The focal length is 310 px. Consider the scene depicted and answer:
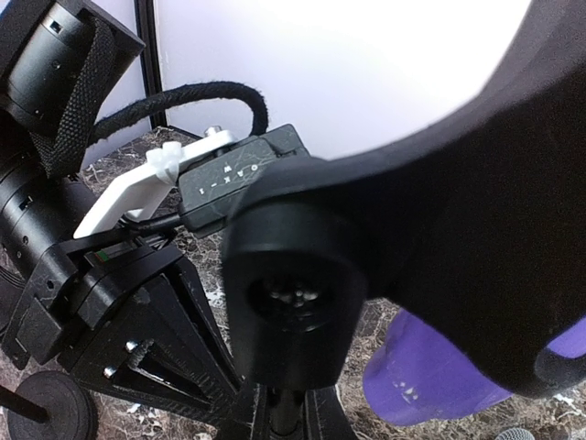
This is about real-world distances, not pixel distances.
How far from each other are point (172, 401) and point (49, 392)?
0.741ft

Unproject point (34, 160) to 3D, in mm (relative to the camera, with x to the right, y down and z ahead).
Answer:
(-120, -29, 116)

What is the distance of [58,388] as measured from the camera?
22.6cm

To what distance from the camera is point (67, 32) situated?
8.8 centimetres

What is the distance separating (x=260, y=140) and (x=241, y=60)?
1.452 feet

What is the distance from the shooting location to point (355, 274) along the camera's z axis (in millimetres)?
47

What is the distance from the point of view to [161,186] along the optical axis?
116 mm

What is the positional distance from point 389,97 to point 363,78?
4.5 centimetres

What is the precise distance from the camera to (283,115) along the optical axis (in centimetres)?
49.2

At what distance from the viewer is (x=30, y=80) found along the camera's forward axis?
0.091m

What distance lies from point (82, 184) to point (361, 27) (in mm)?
370

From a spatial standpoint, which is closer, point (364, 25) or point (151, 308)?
point (151, 308)

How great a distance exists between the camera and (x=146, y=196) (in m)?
0.118

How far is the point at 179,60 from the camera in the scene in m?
0.549

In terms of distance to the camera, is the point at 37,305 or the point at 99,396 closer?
the point at 37,305

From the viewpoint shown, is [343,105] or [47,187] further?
[343,105]

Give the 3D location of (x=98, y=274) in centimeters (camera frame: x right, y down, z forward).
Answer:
(-6.1, 1.8, 9.0)
